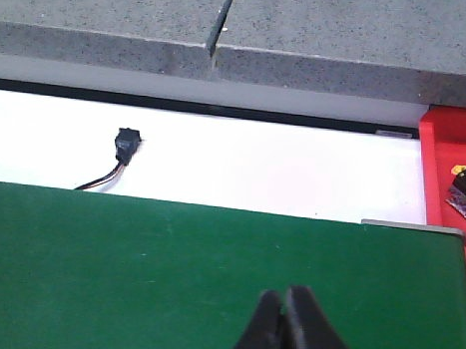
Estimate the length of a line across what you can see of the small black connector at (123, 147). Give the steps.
True size: about 3.4 cm
Opposite edges: (118, 159), (132, 130)
Size in pixels = sqrt((132 - 118)^2 + (159 - 130)^2) = 32 px
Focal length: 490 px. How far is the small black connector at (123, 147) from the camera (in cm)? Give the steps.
Distance from the camera = focal length * true size / size in pixels = 490 * 3.4 / 32 = 52.1 cm
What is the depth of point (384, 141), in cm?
52.5
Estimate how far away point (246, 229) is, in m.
0.361
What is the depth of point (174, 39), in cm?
46.4
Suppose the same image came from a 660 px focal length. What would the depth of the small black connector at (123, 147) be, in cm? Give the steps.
Distance from the camera = focal length * true size / size in pixels = 660 * 3.4 / 32 = 70.1 cm
